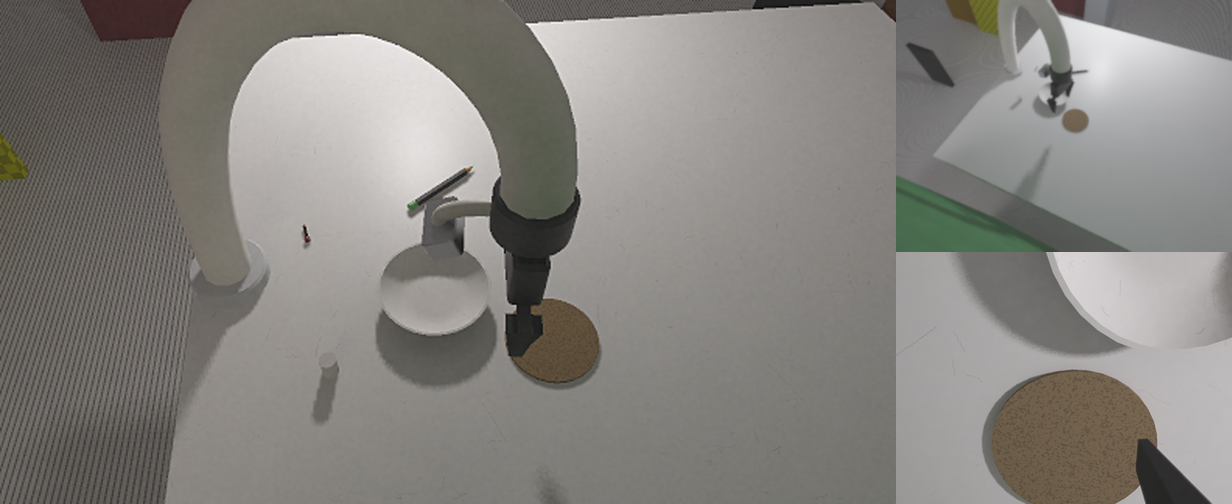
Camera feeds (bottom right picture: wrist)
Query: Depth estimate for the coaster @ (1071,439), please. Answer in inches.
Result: 8.0 in.
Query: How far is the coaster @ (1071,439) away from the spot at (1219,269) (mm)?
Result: 125 mm.
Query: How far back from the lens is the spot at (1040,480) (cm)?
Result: 21.5 cm.
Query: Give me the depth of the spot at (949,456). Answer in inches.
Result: 8.4 in.
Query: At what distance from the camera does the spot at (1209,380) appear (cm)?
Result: 19.3 cm.
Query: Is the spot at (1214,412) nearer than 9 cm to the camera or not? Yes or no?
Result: No.
